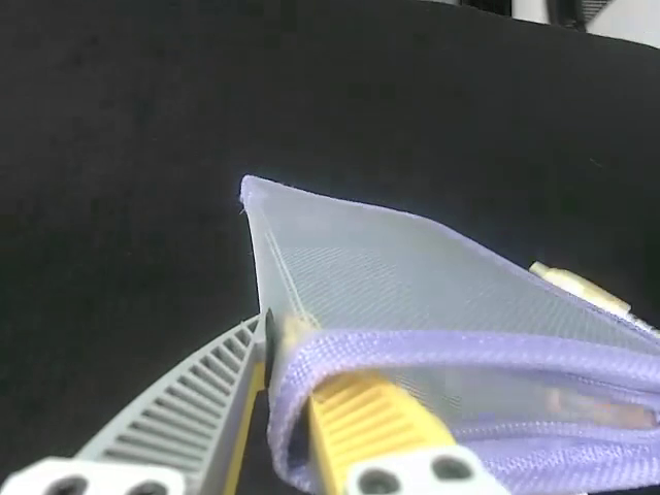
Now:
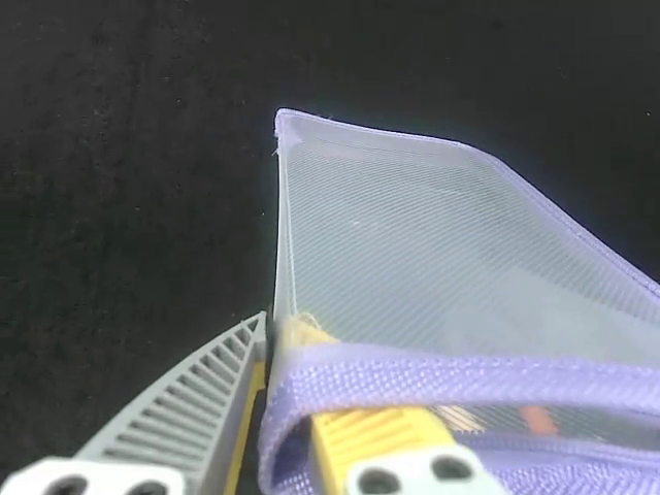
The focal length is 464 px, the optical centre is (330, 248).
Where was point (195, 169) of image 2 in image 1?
[182, 215]
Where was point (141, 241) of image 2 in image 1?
[132, 279]
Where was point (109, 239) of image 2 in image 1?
[103, 278]
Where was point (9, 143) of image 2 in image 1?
[17, 196]
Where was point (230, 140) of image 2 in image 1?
[214, 190]
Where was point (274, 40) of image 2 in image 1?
[253, 106]
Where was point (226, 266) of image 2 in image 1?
[209, 300]
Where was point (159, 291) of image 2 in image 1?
[147, 323]
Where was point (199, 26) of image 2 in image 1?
[188, 96]
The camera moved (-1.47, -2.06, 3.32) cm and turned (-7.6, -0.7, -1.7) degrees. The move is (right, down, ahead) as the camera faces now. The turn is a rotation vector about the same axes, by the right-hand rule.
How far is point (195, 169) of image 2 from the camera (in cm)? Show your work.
In image 1: (182, 215)
Lens distortion: small
Corrected for the turn = (182, 215) rotated by (7.6, 0.7, 1.7) degrees = (187, 148)
Shift in y = 148 − 169 = -21 px
Pixels from centre = 148 − 248 = -100 px
Depth = (focal length × move down − pixels from centre × move ahead) / shift = (464 × (-2.06) − (-100) × 3.32) / (-21) = (-955.84 − (-332)) / (-21) = -623.84 / (-21) = 29.7 cm
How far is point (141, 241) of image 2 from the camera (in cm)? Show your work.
In image 1: (132, 279)
Lens distortion: small
Corrected for the turn = (132, 279) rotated by (7.6, 0.7, 1.7) degrees = (139, 212)
Shift in y = 212 − 241 = -29 px
Pixels from centre = 212 − 248 = -36 px
Depth = (focal length × move down − pixels from centre × move ahead) / shift = (464 × (-2.06) − (-36) × 3.32) / (-29) = (-955.84 − (-119.52)) / (-29) = -836.32 / (-29) = 28.8 cm
